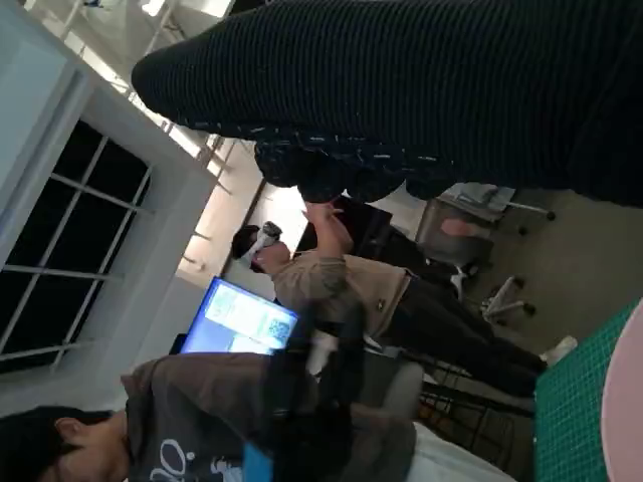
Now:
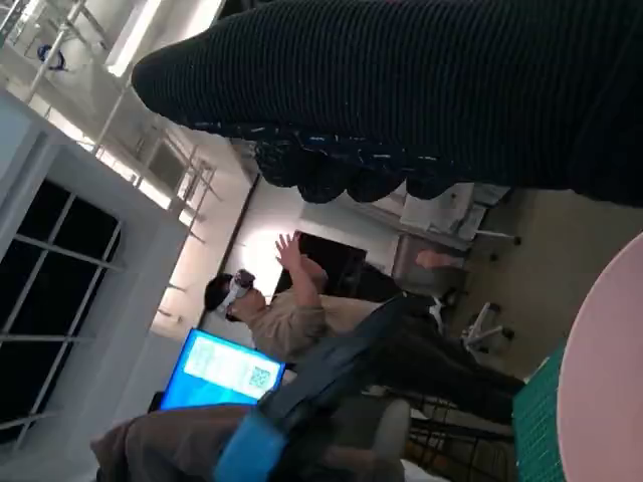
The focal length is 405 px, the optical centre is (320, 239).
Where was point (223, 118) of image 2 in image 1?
on the gripper
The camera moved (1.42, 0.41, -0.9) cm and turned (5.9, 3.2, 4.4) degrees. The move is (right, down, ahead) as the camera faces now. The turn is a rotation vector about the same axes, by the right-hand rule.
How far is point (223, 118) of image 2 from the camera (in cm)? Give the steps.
Same point in image 1: it moves with the camera, so can't triangulate
Depth by eye ~ 9.0 cm
